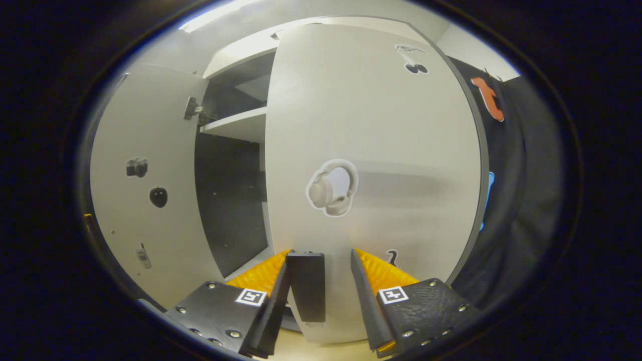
Q1. Is the point at <431, 246> or the point at <225, 92> the nearer one?
A1. The point at <431, 246>

Q2. What depth would a depth sensor at the camera report for the point at <345, 67>? Roughly is fine.
A2. 14 cm

Q3. What's the depth to the point at <372, 181>? Roughly is fine.
A3. 15 cm

Q4. Could you work out the distance between the point at <317, 67> and the point at <453, 183>? Roughly is fine.
A4. 21 cm

Q5. I want to know how far the point at <453, 183> is from the camera. Roughly is fine.
A5. 13 cm

Q6. How far away does the point at <341, 161> sit from the point where this was shot? Roughly is fine.
A6. 15 cm

Q7. I want to know how far the point at <317, 67> is from the camera. Roughly is fine.
A7. 14 cm

Q8. How far is the point at <341, 161> from the point at <345, 67>? Roughly is fine.
A8. 13 cm

